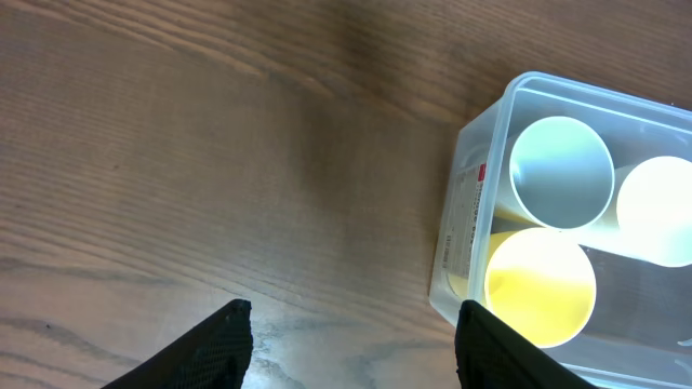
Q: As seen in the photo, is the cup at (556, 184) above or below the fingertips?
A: above
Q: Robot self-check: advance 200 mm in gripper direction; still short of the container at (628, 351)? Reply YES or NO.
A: NO
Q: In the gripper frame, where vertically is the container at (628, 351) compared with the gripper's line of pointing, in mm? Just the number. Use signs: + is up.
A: -200
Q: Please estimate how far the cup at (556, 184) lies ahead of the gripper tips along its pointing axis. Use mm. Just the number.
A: 165
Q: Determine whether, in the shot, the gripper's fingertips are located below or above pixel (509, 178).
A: below
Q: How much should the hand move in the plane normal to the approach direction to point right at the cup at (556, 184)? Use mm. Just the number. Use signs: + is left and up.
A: -154, -34
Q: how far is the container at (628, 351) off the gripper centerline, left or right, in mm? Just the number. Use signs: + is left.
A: -261
